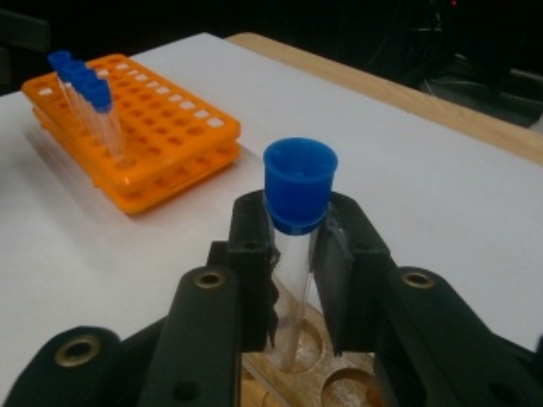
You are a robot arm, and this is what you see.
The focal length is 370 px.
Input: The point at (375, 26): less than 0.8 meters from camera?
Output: No
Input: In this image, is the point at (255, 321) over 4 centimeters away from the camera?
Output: Yes
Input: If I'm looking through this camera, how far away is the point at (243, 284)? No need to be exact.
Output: Around 0.08 meters.
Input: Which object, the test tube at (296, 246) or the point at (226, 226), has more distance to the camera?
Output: It would be the point at (226, 226).
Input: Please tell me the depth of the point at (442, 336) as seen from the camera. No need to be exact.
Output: Around 0.06 meters.
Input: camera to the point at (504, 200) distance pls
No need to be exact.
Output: It's 0.32 meters away.
